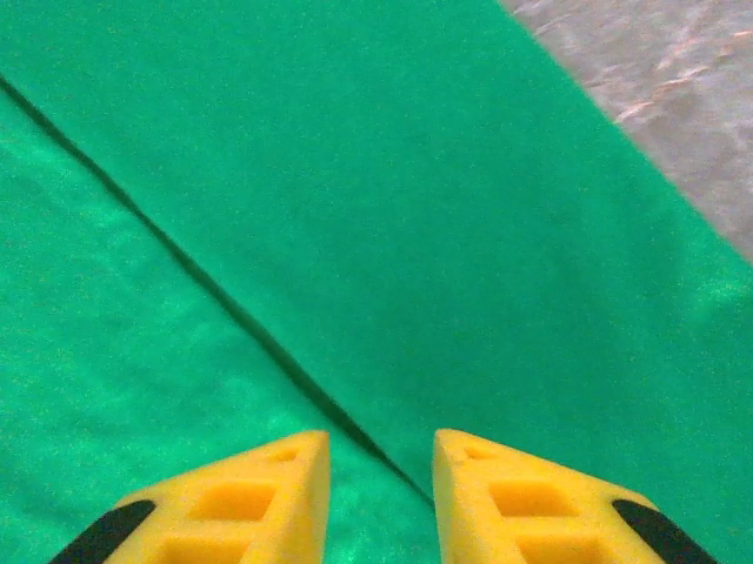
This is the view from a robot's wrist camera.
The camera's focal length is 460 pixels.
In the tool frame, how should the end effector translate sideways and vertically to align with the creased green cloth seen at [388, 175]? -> Right: 0.2 centimetres, up: 4.2 centimetres
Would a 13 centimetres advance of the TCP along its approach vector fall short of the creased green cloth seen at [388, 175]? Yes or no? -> No
